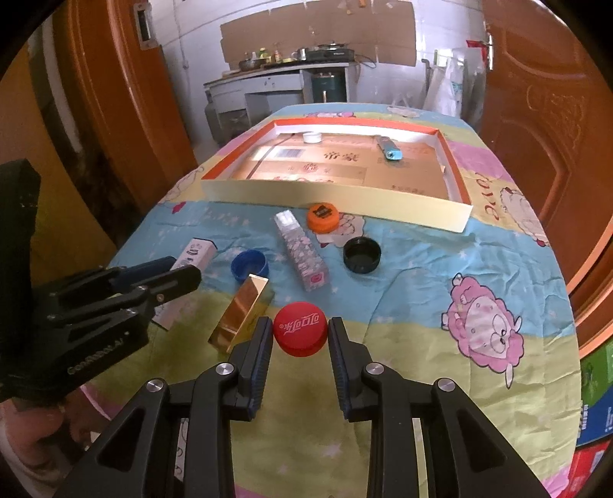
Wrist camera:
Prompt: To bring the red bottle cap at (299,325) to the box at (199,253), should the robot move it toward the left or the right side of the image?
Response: left

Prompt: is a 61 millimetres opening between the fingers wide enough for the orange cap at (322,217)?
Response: yes

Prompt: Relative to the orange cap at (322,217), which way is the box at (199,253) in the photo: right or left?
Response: left

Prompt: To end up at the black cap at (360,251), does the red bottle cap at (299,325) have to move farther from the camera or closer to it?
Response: farther

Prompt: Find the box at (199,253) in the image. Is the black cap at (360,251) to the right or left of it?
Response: right

